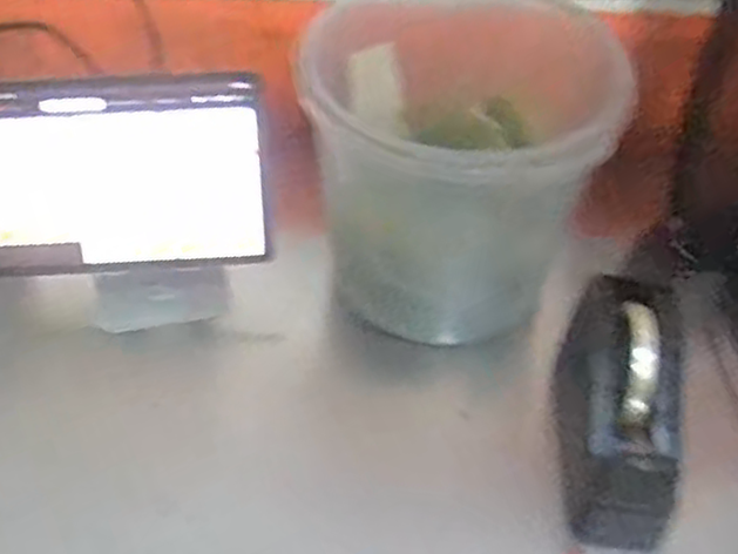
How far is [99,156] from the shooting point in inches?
28.87

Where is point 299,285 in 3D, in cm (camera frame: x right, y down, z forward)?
(-6.7, 0.9, 82.2)

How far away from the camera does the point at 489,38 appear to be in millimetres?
760

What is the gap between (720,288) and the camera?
801 millimetres

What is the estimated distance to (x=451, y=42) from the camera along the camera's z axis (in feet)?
2.562

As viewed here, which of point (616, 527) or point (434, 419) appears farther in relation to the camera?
point (434, 419)

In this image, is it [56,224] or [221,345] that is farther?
[221,345]

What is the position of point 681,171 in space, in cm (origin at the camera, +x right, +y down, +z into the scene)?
(28.6, -9.5, 79.9)

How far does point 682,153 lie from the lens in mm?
792

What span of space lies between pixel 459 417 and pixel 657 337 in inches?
7.26

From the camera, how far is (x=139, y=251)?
2.468 ft

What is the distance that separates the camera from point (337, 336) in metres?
0.824

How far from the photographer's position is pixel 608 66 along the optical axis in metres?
0.690

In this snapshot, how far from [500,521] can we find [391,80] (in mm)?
410

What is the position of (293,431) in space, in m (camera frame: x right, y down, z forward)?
(-0.071, 0.145, 0.792)

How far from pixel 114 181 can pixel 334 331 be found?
24.6cm

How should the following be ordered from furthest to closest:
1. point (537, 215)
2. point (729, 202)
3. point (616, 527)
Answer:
1. point (729, 202)
2. point (537, 215)
3. point (616, 527)

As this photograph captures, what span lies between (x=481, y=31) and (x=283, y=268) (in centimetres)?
27.9

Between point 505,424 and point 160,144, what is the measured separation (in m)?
0.376

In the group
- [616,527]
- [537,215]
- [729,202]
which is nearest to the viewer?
[616,527]

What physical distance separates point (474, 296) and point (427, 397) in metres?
0.099

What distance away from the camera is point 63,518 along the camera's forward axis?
76.3 cm
